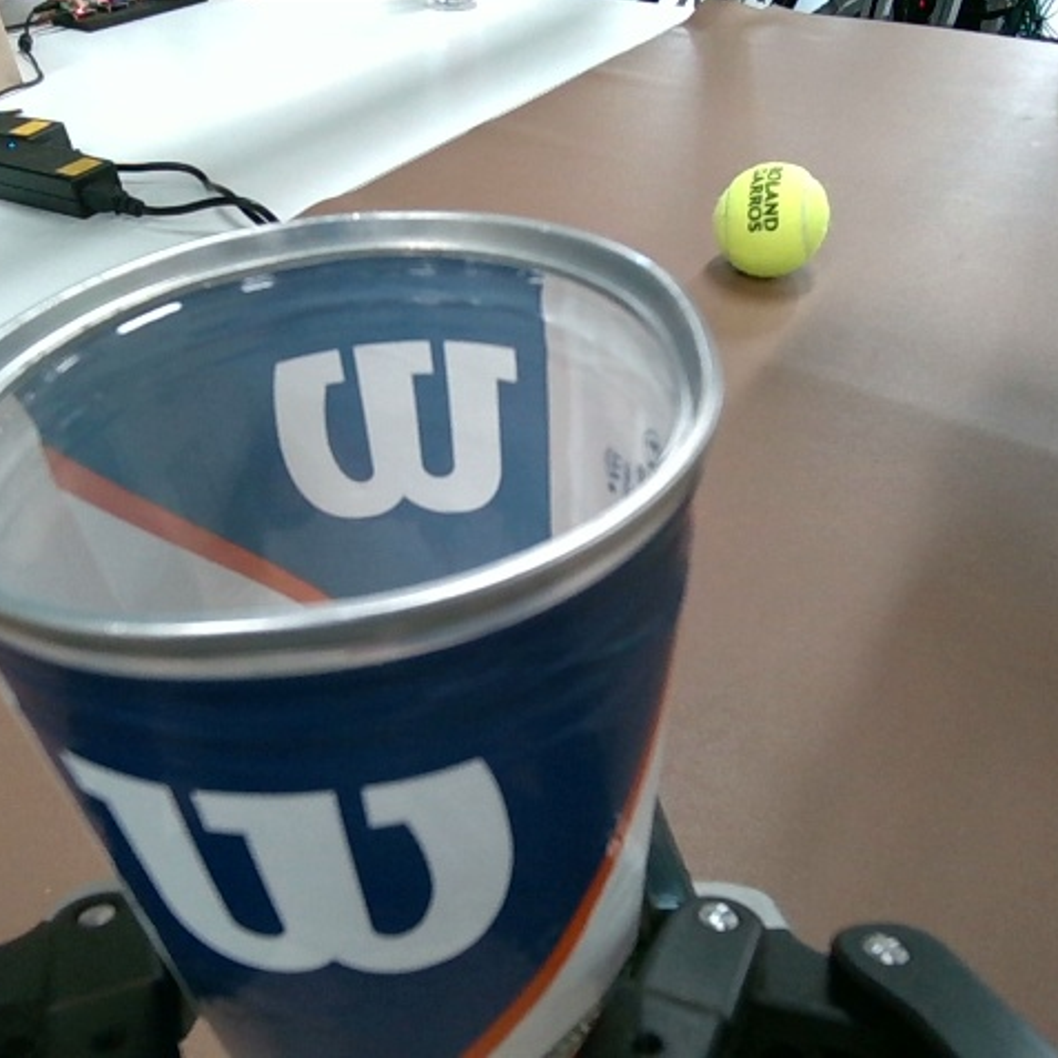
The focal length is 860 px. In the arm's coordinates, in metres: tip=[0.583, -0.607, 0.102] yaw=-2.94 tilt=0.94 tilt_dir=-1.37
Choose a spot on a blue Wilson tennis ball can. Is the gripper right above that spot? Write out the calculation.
Blue Wilson tennis ball can: pixel (300, 515)
Going straight down, the gripper lands at: (455, 1039)
Error right in the picture ≈ -0.020 m
Error up in the picture ≈ 0.029 m
Picture right, in the arm's axes = (cos(yaw), sin(yaw)) = (cos(-2.94), sin(-2.94)) = (-0.980, -0.200)
Picture up, in the arm's axes = (-sin(yaw), cos(yaw)) = (0.200, -0.980)
Move = error right · picture right + error up · picture up = -0.020 · (-0.980, -0.200) + 0.029 · (0.200, -0.980) = (0.025, -0.024) m
New position = tip + move = (0.583, -0.607) + (0.025, -0.024) = (0.608, -0.631) m
Length of the move = √(0.025² + (-0.024)²) = 0.035 m
Lined up (within 0.02 m)? 0.035 ≥ 0.02, so no
